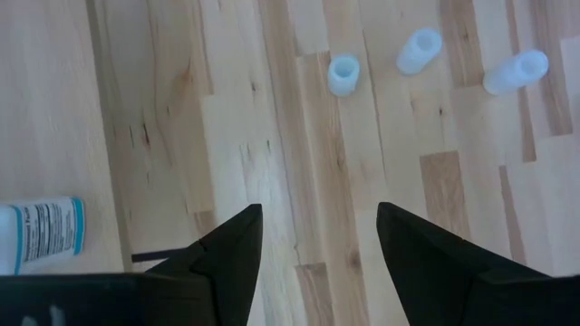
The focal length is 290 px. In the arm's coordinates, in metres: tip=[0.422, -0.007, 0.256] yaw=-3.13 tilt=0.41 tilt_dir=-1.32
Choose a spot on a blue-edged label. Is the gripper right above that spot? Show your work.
Blue-edged label: at (41, 236)
Going straight down, the gripper lands at: (323, 190)
Gap right in the image: about -0.194 m
Gap up in the image: about -0.026 m
Image right, in the arm's axes = (cos(yaw), sin(yaw)) = (cos(-3.13), sin(-3.13)) = (-1.000, -0.012)
Image up, in the arm's axes = (-sin(yaw), cos(yaw)) = (0.012, -1.000)
Move = gap right * image right + gap up * image up = -0.194 * (-1.000, -0.012) + (-0.026) * (0.012, -1.000) = (0.194, 0.028) m
Goal = tip + move = (0.422, -0.007) + (0.194, 0.028) = (0.616, 0.021) m
Length of the move = sqrt(0.194^2 + 0.028^2) = 0.196 m
Lined up (within 0.02 m)? 0.196 >= 0.02, so no
